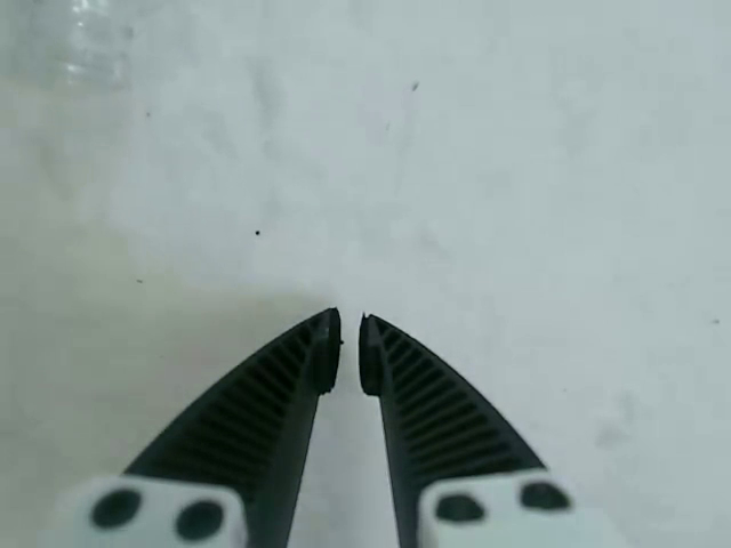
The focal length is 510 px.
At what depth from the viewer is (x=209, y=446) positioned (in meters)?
0.09

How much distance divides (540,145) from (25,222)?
14.1 centimetres

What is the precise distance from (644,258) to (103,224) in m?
0.15

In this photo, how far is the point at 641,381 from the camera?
0.16m

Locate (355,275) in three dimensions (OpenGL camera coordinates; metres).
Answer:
(-0.006, 0.000, -0.146)

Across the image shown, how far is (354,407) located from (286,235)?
5.2cm

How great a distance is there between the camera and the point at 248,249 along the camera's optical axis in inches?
5.58

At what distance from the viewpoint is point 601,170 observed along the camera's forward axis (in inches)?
5.98

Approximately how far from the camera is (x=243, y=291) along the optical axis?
0.466 feet

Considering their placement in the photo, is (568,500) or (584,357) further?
(584,357)

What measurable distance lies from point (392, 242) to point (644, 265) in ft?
0.26

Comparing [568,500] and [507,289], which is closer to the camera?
[568,500]

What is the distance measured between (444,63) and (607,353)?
98 millimetres

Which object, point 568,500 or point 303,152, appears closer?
point 568,500

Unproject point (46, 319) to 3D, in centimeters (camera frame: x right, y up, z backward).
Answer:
(-8.6, -1.2, -13.5)

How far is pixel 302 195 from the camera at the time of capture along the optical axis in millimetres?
143

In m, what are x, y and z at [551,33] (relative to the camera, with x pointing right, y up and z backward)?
(0.052, 0.071, -0.153)

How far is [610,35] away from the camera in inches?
6.13

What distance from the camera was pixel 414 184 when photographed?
148 mm

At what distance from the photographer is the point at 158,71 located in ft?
0.45

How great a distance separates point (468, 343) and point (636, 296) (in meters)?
0.06
